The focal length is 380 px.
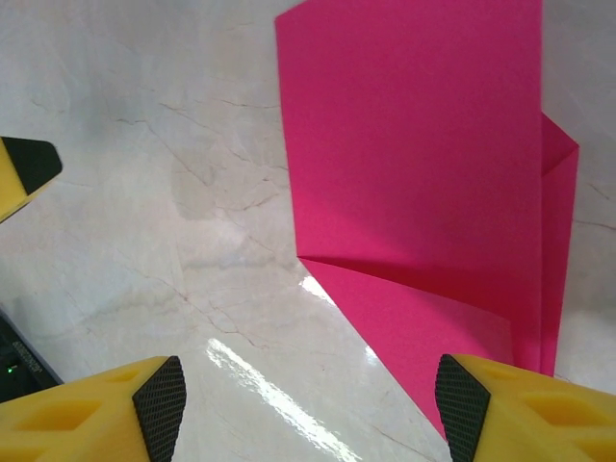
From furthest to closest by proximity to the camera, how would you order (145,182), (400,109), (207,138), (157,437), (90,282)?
(90,282)
(145,182)
(207,138)
(400,109)
(157,437)

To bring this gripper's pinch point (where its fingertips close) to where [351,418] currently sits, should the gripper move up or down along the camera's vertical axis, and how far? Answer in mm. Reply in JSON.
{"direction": "down", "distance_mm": 45}

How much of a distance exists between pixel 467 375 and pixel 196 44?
0.18 meters

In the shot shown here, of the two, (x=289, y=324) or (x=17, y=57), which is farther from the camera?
(x=17, y=57)

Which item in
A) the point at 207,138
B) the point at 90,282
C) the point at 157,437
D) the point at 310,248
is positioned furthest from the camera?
the point at 90,282

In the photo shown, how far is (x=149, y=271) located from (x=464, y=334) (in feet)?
0.59

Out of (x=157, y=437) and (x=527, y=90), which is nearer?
(x=157, y=437)

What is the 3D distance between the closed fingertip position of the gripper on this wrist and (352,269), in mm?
61

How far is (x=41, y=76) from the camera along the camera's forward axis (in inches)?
10.65

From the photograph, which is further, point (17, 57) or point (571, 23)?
point (17, 57)

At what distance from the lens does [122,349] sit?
258mm

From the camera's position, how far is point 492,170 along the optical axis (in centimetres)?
11.0

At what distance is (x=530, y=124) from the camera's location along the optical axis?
10.4 centimetres

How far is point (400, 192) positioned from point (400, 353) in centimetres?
6.0

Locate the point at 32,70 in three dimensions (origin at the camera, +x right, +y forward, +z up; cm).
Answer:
(-20.1, 27.7, 12.0)

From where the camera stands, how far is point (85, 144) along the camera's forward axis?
25.1 centimetres

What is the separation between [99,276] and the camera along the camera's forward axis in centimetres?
26.2

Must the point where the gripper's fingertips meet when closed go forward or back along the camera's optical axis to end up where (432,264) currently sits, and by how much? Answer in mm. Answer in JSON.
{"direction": "forward", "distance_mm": 32}

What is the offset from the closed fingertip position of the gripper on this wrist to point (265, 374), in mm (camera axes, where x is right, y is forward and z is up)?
(-21, 95, -36)

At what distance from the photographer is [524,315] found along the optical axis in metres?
0.11

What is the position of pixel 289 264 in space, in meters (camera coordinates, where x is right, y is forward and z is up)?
(-0.006, 0.170, -0.014)

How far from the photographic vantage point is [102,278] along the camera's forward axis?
260mm

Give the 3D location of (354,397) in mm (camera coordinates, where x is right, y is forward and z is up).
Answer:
(22, 161, -71)

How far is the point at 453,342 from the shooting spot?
0.12m

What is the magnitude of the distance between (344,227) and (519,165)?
2.49 inches

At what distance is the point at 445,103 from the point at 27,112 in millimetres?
315

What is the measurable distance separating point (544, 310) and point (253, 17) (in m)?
0.16
